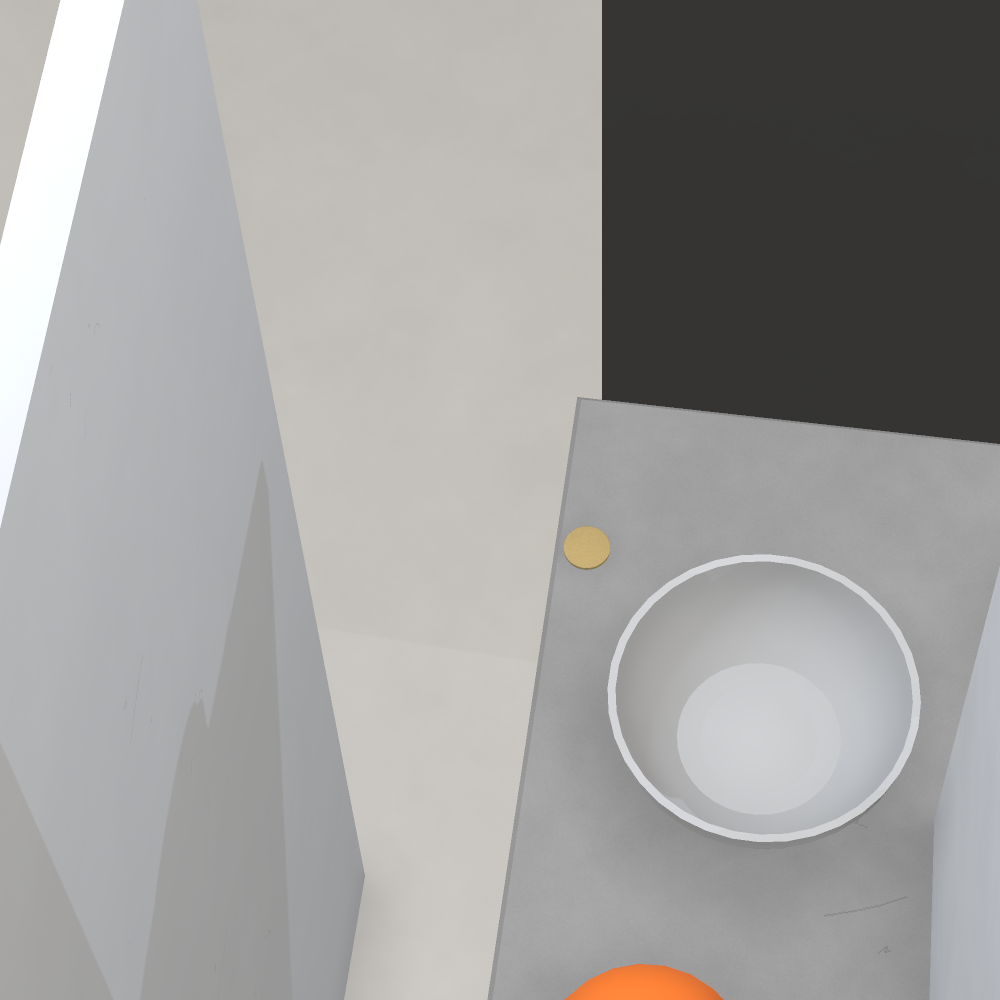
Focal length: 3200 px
Need depth of the bowl near (763, 700) from the camera.
1.25 meters.
The coin near (586, 547) is how far from the camera?
1.28 meters.
Distance of the point at (699, 658) relative to the bowl near (763, 700)?
0.03 meters.
Quick check: how far is the coin near (586, 547) from the point at (656, 610)?
0.07 meters.
If I'm looking through this camera, how far away is the point at (823, 686)?
1.25 meters.
Check whether the distance from the camera to the point at (522, 317) is below 2.9 meters. (Y/N)
Y.
Distance of the point at (699, 658) from camera < 1.6 meters? (Y/N)
Y.
Who's farther from the camera here, the point at (961, 867) or the point at (541, 391)?
The point at (541, 391).
